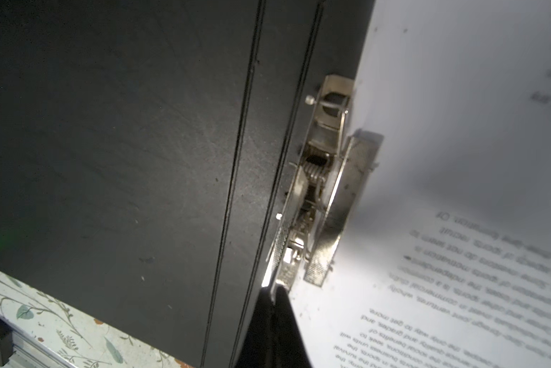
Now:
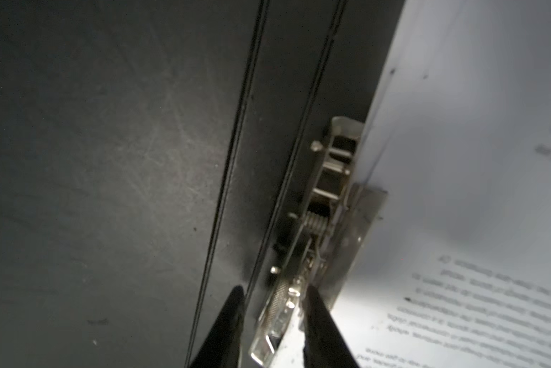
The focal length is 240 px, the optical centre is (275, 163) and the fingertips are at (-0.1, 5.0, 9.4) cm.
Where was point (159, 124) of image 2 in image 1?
[189, 89]
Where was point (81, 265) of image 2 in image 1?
[135, 208]
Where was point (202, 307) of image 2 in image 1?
[224, 253]
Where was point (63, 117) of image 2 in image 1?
[125, 86]
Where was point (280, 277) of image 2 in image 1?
[286, 226]
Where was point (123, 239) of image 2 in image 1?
[164, 187]
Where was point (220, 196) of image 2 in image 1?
[236, 150]
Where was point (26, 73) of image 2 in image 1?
[102, 53]
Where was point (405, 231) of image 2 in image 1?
[399, 185]
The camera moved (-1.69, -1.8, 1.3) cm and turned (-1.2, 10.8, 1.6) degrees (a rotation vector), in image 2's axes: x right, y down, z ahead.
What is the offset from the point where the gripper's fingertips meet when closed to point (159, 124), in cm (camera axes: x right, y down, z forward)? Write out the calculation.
Match in image 1: (189, 89)
Lens distortion: small
Without the rotation = (189, 89) rotated by (1.2, -10.8, -1.6) degrees = (130, 80)
Disparity in y = 80 - 124 = -44 px
Pixels from centre = 80 - 163 = -83 px
Depth = (focal length × move down - pixels from centre × move ahead) / disparity = (240 × (-1.8) - (-83) × 1.3) / (-44) = (-432 - (-107.9)) / (-44) = -324.1 / (-44) = 7.4 cm
Right of the camera = (x - centre x) × depth / focal length = (159 - 275) × 7.4 / 240 = -3.6 cm
Down from the camera = (y - centre y) × depth / focal length = (124 - 163) × 7.4 / 240 = -1.2 cm
Offset = (right, down, depth) - fingertips = (-3.6, -1.2, 7.4) - (-0.1, 5.0, 9.4) = (-3.5, -6.2, -2.0) cm
If I closed now, would that point be between the fingertips? no
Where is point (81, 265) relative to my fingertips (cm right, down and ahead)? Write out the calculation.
Match in image 1: (135, 208)
Lens distortion: small
Without the rotation = (135, 208) rotated by (1.2, -10.8, -1.6) degrees = (68, 214)
Disparity in y = 214 - 265 = -51 px
Pixels from centre = 214 - 163 = 51 px
Depth = (focal length × move down - pixels from centre × move ahead) / disparity = (240 × (-1.8) - 51 × 1.3) / (-51) = (-432 - 66.3) / (-51) = -498.3 / (-51) = 9.8 cm
Right of the camera ≈ -7.9 cm
Down from the camera ≈ 3.9 cm
Offset = (right, down, depth) - fingertips = (-7.9, 3.9, 9.8) - (-0.1, 5.0, 9.4) = (-7.8, -1.1, 0.4) cm
If I closed now, would that point be between the fingertips? no
